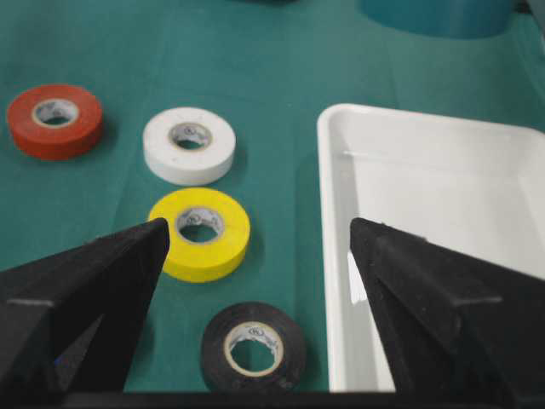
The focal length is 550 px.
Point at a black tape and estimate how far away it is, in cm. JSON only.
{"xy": [220, 375], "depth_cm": 32.6}
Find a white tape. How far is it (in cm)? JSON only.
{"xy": [190, 142], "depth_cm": 47.1}
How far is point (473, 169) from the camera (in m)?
0.505
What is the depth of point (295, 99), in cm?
53.4
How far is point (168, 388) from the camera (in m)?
0.333
